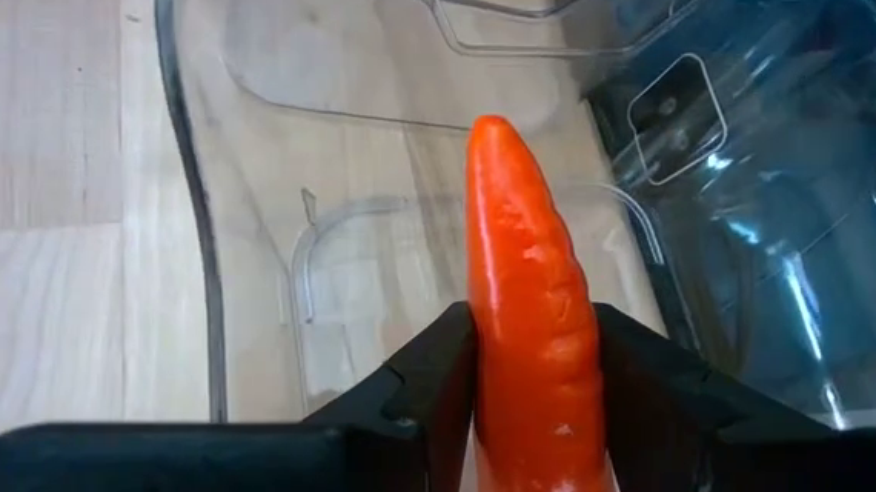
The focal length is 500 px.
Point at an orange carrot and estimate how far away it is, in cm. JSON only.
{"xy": [543, 469], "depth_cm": 8.3}
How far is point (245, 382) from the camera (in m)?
0.151
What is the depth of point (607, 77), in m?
0.244
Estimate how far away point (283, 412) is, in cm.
15.2
